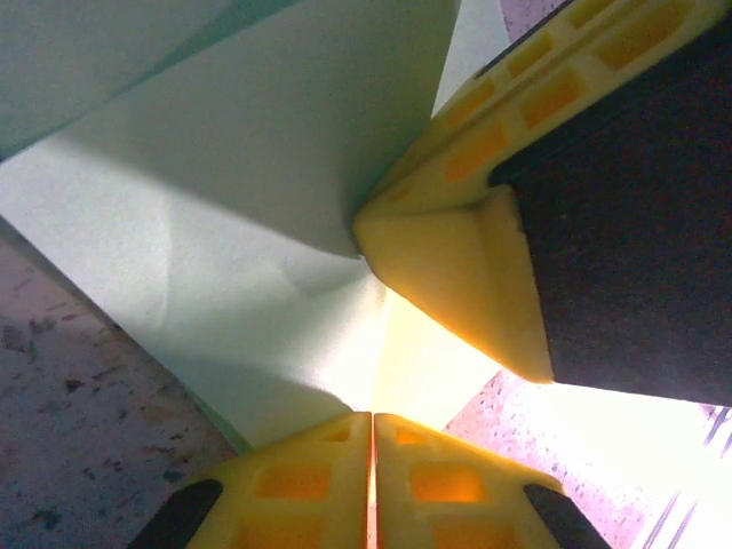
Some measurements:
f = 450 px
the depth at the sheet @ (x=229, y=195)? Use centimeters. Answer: 7.1
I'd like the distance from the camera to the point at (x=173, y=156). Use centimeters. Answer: 6.6
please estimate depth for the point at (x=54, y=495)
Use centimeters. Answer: 6.5
